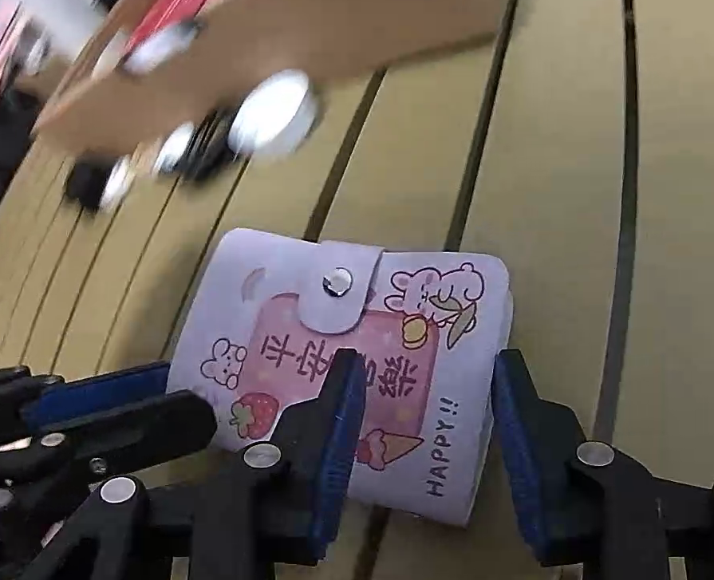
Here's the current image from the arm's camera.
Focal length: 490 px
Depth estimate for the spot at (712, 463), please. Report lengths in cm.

About 9.8 cm.

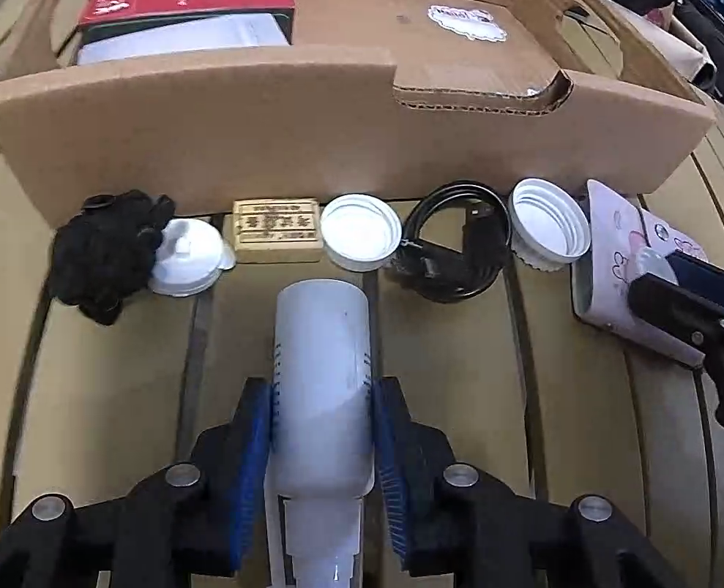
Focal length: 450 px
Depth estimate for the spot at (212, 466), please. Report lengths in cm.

About 8.3 cm.

